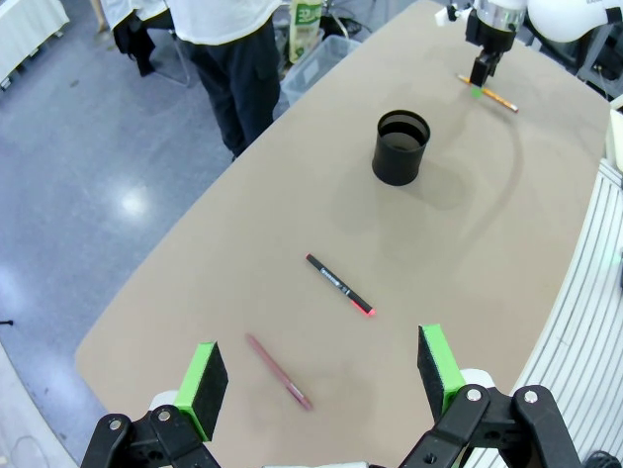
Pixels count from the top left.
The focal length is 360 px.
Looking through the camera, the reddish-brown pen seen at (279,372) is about 0.486 m away.
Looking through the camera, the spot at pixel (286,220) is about 0.585 m away.
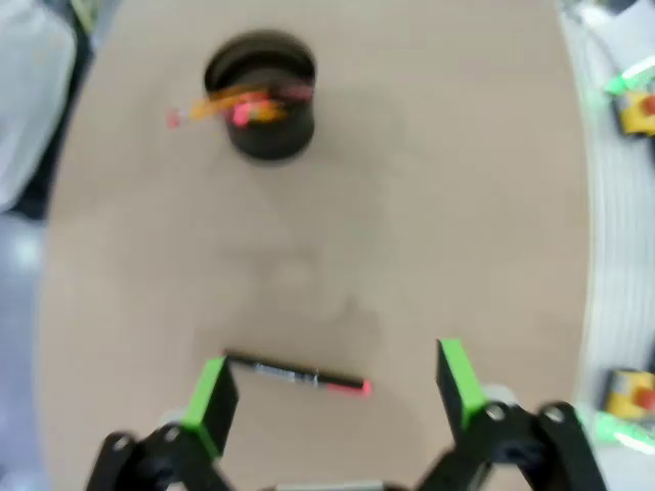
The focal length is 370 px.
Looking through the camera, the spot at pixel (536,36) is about 0.368 m away.
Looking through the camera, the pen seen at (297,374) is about 0.311 m away.
